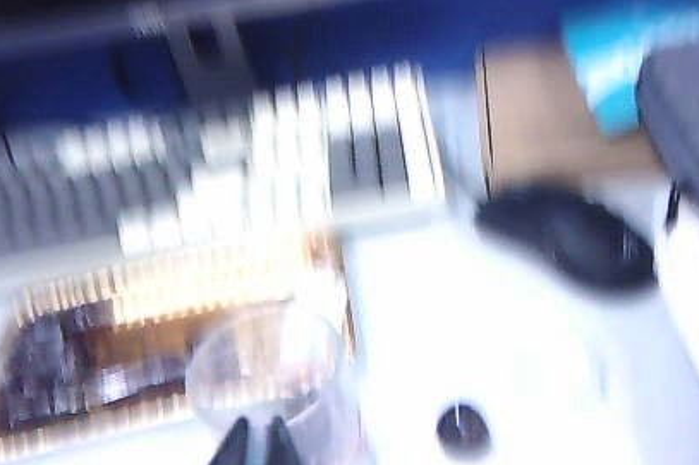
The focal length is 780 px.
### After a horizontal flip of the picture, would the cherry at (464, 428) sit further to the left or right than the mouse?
right

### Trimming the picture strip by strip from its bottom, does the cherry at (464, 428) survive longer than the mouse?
no

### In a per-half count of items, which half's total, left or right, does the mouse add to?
right

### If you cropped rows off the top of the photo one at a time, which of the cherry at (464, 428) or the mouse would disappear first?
the mouse

